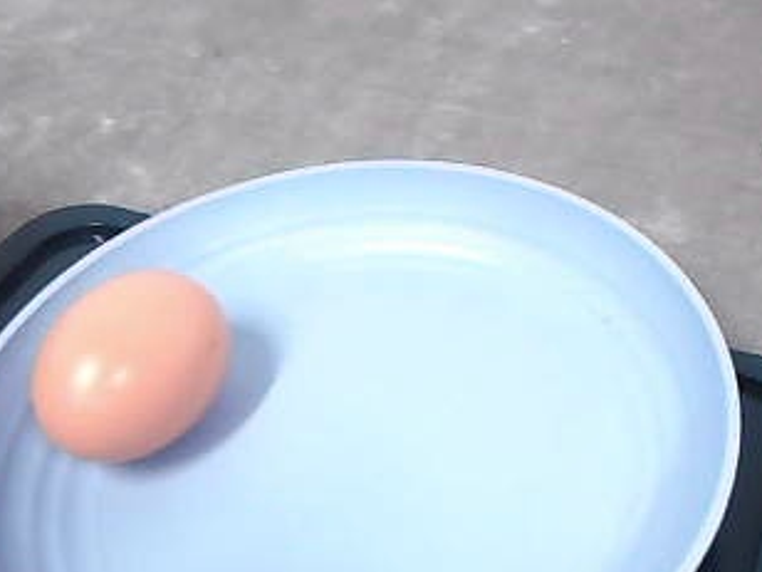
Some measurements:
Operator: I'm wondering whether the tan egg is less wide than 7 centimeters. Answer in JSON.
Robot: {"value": true}
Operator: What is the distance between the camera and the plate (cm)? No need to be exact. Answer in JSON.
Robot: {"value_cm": 31}
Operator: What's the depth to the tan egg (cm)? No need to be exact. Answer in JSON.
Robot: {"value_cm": 28}
